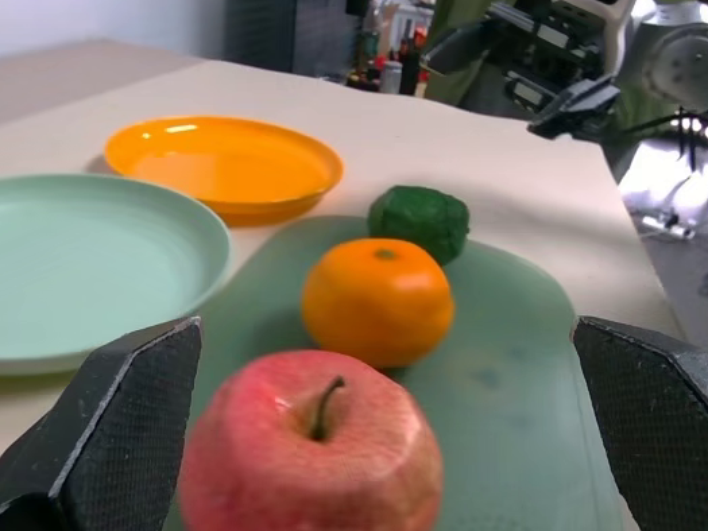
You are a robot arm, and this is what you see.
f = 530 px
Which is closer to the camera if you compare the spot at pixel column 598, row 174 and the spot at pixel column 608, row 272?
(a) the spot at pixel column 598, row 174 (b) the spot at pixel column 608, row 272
b

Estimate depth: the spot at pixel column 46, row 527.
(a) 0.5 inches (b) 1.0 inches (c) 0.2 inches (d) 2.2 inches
d

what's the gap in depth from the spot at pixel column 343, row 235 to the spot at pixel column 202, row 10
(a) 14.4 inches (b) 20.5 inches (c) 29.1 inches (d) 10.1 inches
c

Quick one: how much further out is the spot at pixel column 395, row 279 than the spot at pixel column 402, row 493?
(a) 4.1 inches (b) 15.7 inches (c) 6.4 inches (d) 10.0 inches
a

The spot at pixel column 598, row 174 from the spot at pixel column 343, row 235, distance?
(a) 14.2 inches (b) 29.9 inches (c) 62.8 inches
a

